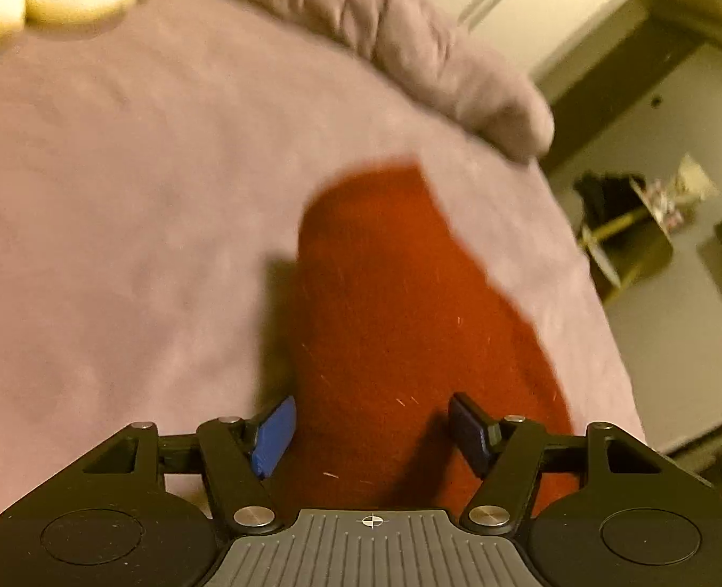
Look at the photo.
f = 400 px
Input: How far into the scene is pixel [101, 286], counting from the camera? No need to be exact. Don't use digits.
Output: Twenty centimetres
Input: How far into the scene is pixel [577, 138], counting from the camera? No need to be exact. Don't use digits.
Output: Two hundred eighty-two centimetres
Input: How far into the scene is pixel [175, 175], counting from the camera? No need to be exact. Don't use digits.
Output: Twenty-eight centimetres
